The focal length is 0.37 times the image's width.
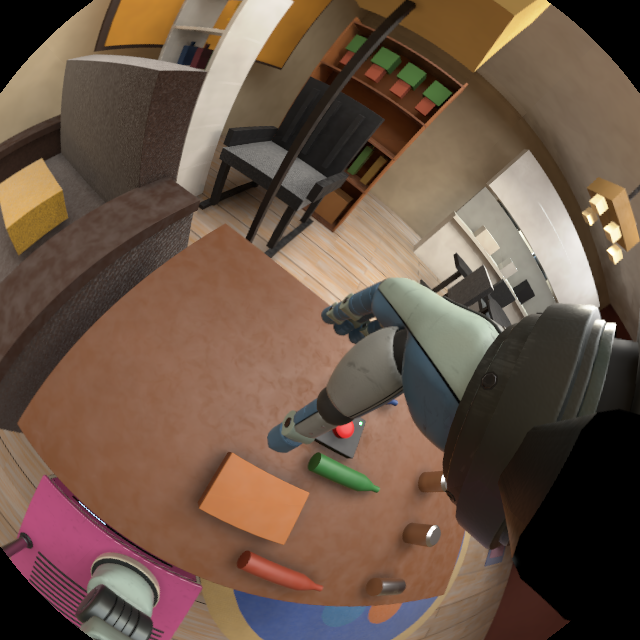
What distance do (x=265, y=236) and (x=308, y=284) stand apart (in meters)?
0.569

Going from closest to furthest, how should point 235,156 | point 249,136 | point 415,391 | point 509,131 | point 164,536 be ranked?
point 415,391 → point 164,536 → point 235,156 → point 249,136 → point 509,131

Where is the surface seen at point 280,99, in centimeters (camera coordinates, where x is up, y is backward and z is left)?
(364.4, -265.7, 65.3)

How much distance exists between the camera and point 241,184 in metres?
2.094

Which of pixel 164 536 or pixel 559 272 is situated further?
pixel 559 272

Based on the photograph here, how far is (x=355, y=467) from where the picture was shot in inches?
20.25

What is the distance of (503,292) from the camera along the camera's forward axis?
282.3cm

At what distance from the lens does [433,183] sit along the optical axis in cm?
334.7

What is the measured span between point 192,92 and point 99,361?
0.822 m

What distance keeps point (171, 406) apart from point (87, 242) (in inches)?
21.05

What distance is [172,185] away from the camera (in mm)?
659

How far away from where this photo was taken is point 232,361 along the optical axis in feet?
1.621

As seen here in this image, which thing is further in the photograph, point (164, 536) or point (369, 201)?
point (369, 201)

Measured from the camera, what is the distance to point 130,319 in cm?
40.0

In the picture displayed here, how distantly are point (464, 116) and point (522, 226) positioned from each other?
79.69 inches

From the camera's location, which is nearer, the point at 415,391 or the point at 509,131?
the point at 415,391

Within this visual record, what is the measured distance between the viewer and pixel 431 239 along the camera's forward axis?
321.3 centimetres

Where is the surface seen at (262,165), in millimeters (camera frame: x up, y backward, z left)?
(1088, -1385, 405)

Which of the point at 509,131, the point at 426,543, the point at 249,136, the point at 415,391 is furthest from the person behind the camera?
the point at 509,131

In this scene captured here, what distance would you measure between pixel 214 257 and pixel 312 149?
167.8cm

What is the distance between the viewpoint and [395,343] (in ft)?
0.249

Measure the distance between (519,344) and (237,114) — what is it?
3.878 meters

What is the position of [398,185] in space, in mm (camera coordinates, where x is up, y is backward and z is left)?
(2438, -3644, -1423)
